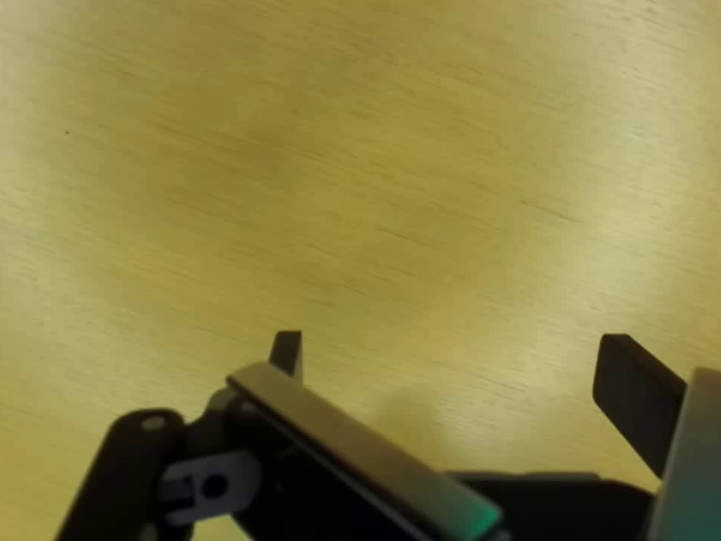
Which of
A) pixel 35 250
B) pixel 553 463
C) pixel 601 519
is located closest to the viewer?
pixel 601 519

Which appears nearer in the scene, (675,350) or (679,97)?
(679,97)

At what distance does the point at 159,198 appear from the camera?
34.5cm

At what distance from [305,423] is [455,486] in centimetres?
3.0

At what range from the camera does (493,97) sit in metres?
0.322

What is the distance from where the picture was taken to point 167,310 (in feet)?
1.209

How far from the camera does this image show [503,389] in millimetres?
381

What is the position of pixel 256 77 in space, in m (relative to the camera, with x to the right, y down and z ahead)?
(-0.061, -0.113, 0.321)

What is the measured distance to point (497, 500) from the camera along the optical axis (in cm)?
8.8

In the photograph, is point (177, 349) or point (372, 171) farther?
point (177, 349)

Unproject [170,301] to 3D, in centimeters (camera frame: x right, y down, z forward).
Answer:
(-12.7, 2.1, 36.6)

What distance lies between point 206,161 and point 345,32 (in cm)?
11.2

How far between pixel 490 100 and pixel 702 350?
217 mm

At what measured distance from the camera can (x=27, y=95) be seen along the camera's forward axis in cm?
32.7

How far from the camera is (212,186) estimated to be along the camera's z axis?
1.121 feet

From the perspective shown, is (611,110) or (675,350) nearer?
(611,110)

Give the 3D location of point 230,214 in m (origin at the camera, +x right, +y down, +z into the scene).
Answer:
(-0.082, -0.035, 0.347)

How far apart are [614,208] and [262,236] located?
8.60 inches

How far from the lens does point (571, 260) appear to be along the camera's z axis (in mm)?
351

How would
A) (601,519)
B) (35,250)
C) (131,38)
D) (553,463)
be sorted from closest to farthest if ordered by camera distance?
(601,519), (131,38), (35,250), (553,463)

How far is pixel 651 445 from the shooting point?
13.6cm

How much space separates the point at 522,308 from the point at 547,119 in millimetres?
119

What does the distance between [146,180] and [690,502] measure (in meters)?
0.330
